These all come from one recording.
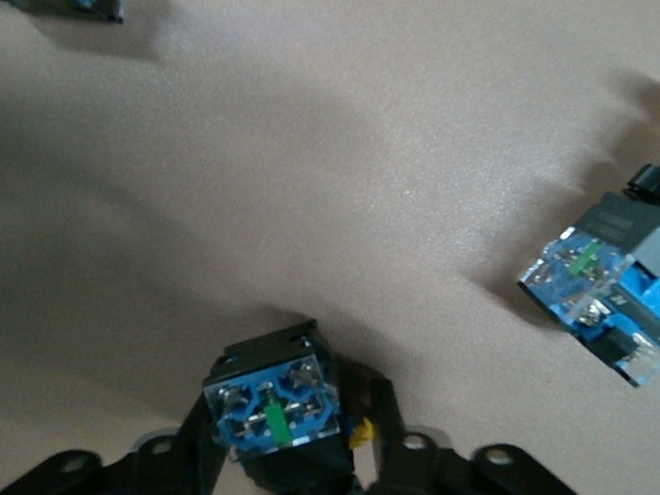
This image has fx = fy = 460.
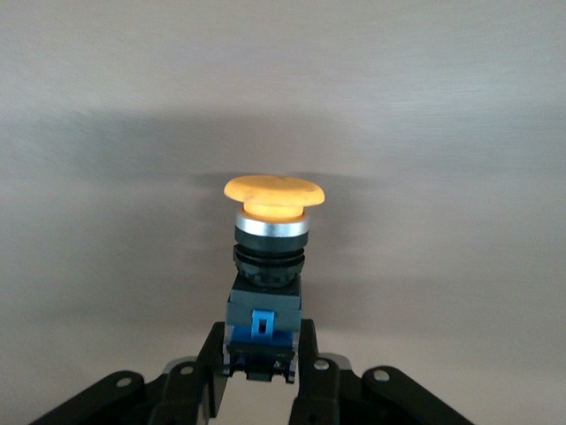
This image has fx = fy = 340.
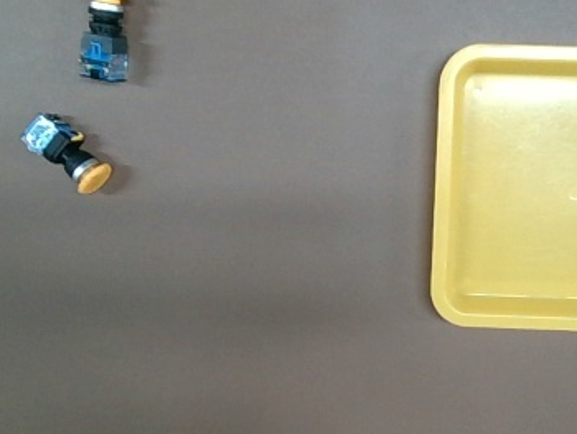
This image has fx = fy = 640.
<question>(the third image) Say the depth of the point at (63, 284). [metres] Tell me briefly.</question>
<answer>About 0.702 m from the camera.</answer>
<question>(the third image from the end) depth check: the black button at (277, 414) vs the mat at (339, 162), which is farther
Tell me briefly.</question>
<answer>The mat, by depth.</answer>
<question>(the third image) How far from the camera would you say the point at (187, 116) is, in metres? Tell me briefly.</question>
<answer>Roughly 0.647 m from the viewpoint.</answer>
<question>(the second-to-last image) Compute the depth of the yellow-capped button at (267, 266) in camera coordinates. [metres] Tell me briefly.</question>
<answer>It's about 0.132 m away.</answer>
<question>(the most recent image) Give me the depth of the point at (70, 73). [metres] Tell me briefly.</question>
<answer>Depth: 0.663 m.</answer>
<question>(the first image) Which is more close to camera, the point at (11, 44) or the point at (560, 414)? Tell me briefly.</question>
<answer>I'd say the point at (11, 44).</answer>
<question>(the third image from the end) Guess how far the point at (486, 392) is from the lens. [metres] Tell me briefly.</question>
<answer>About 0.158 m from the camera.</answer>
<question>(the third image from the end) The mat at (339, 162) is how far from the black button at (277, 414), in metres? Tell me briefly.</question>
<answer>Around 0.076 m.</answer>
